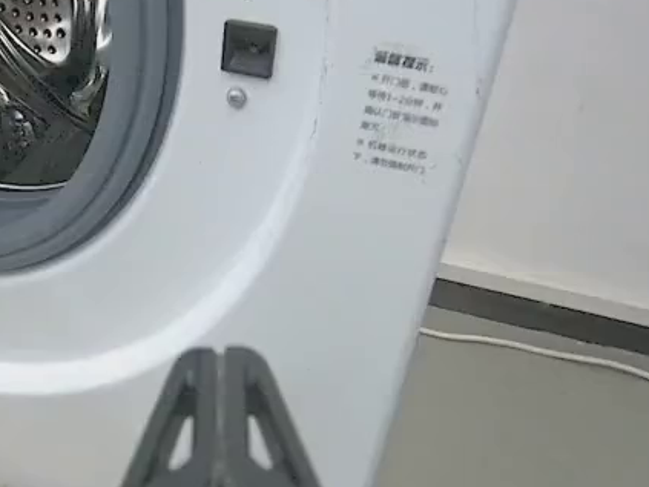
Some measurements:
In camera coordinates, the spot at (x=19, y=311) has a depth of 44 cm.
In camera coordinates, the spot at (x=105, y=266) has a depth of 40 cm.
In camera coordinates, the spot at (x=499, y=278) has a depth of 95 cm.
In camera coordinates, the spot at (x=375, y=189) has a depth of 32 cm.
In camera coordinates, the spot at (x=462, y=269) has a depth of 96 cm.
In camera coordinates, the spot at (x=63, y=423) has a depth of 45 cm.
